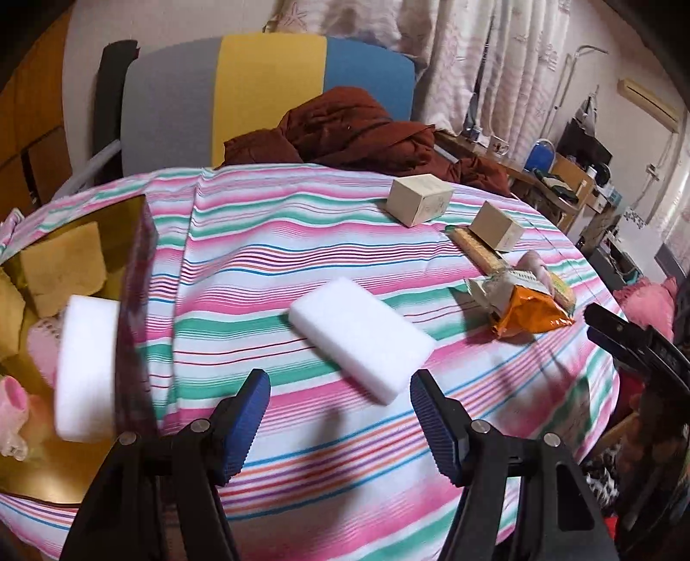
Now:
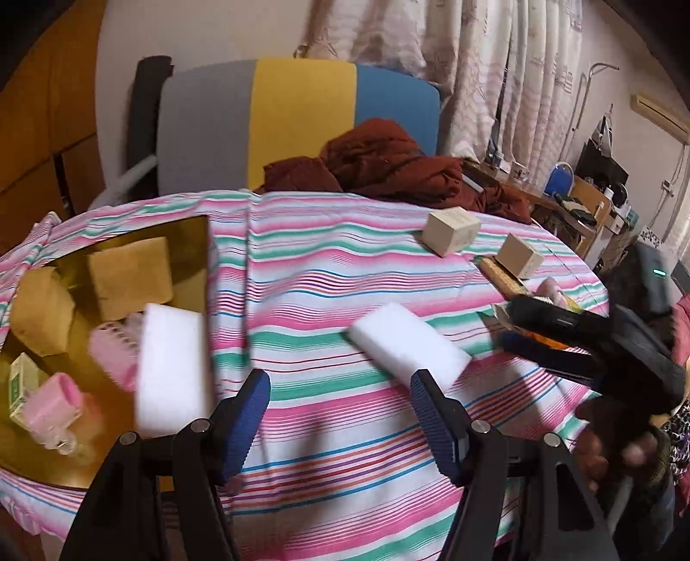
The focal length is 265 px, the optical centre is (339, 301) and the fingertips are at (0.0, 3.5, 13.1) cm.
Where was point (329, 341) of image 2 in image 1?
[266, 326]
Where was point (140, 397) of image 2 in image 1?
[58, 396]
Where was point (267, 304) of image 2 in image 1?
[198, 287]
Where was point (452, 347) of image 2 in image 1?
[414, 330]
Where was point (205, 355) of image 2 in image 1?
[119, 348]
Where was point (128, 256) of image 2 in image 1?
[61, 246]
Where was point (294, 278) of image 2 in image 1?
[233, 256]
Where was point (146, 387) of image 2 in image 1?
[63, 385]
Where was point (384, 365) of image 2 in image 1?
[328, 353]
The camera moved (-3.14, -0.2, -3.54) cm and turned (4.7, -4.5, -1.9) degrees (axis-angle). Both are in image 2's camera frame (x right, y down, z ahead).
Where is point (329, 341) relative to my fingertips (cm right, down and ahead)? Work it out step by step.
In image 1: (266, 326)
Lens distortion: small
Without the rotation = (266, 326) rotated by (-4.7, 4.5, 1.9) degrees = (286, 345)
Disparity in x = 286 - 329 = -43 px
Pixels from centre = 286 - 339 = -53 px
Depth = (focal length × move right - pixels from centre × move ahead) / disparity = (265 × (-3.14) - (-53) × (-3.54)) / (-43) = (-832.1 - 187.62) / (-43) = -1019.72 / (-43) = 23.7 cm
Right of the camera = (x - centre x) × depth / focal length = (329 - 339) × 23.7 / 265 = -0.9 cm
Down from the camera = (y - centre y) × depth / focal length = (341 - 301) × 23.7 / 265 = 3.6 cm
Offset = (right, down, depth) - fingertips = (-0.9, 3.6, 23.7) - (0.0, 3.5, 13.1) = (-0.9, 0.1, 10.6) cm
Between the fingers? no
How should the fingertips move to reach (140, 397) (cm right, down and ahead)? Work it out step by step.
In image 1: (58, 396)
Lens distortion: too large to triangulate
Estimated depth ≈ 11.6 cm
Right of the camera ≈ -11.7 cm
Down from the camera ≈ 5.7 cm
Offset = (right, down, depth) - fingertips = (-11.7, 5.7, 11.6) - (0.0, 3.5, 13.1) = (-11.7, 2.2, -1.5) cm
Between the fingers? no
